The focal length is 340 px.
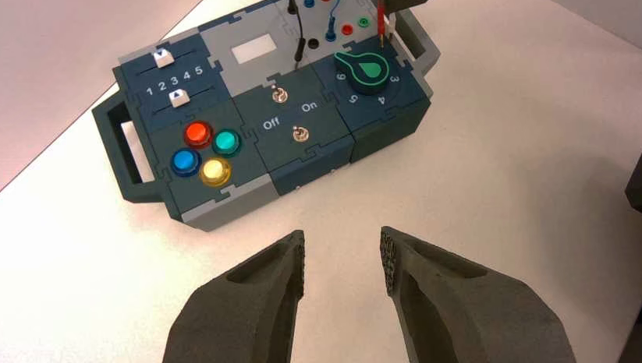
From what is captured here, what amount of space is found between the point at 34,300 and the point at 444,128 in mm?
566

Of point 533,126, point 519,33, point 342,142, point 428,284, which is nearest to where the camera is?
point 428,284

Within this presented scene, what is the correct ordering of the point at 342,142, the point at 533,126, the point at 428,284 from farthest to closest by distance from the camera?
the point at 533,126, the point at 342,142, the point at 428,284

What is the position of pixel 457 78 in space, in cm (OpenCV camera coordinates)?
(20.0, -15.2, 49.6)

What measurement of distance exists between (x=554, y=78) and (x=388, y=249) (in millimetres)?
518

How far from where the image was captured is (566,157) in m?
0.46

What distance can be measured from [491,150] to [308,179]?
25.8cm

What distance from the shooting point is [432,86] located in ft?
1.61

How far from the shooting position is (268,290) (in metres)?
0.08

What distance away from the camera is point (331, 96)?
0.39m

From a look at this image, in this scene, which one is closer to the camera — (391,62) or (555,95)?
(391,62)

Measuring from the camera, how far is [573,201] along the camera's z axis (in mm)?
447

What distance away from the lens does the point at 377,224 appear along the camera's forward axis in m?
0.43

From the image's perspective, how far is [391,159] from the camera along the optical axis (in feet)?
1.51

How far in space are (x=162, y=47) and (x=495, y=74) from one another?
1.501 feet

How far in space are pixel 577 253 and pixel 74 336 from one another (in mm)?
625

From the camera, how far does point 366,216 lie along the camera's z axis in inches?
17.21

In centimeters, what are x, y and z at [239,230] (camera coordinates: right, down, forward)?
(-10.4, 6.2, 43.0)

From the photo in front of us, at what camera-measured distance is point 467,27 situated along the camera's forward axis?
0.52 metres

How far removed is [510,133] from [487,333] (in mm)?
475

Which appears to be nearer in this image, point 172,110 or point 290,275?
point 290,275

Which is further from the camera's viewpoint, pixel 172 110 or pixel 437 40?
pixel 437 40

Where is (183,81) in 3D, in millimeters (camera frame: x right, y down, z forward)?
(-158, -116, 389)
